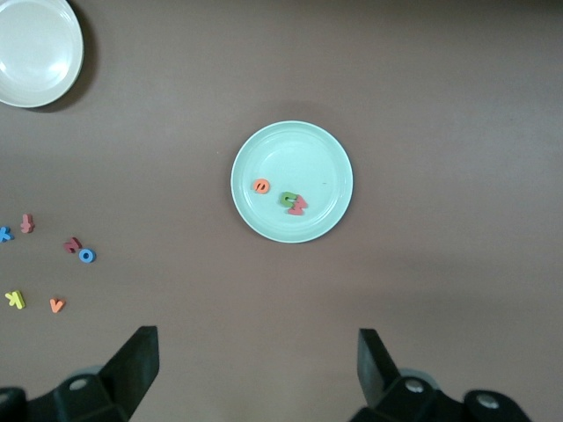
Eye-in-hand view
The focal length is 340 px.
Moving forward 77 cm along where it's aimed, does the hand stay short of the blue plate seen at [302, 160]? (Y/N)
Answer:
N
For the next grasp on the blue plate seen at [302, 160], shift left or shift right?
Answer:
right
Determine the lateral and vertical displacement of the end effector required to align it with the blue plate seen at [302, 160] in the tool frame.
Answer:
right: 4.5 cm / up: 9.9 cm
